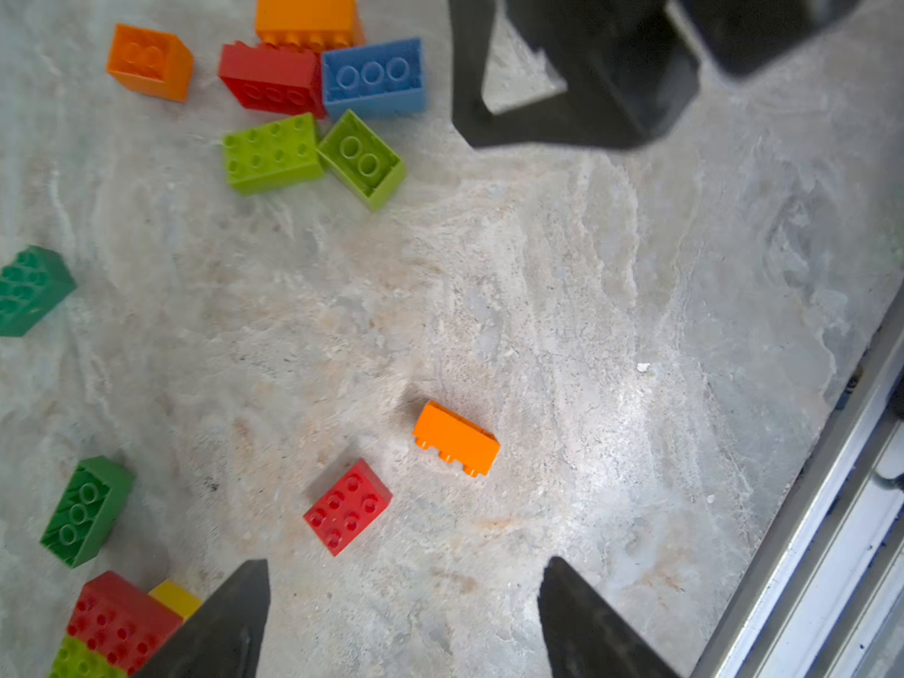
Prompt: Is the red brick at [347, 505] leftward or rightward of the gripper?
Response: Left!

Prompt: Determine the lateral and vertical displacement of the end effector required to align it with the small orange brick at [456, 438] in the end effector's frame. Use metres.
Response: You'd move 0.029m to the right and 0.053m down.

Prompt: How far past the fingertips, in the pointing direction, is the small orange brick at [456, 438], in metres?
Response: Approximately 0.114m.

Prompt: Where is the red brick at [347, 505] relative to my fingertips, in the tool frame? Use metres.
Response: Go 0.036m to the left, 0.096m down and 0.107m forward.

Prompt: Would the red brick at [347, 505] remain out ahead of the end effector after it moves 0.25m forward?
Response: no

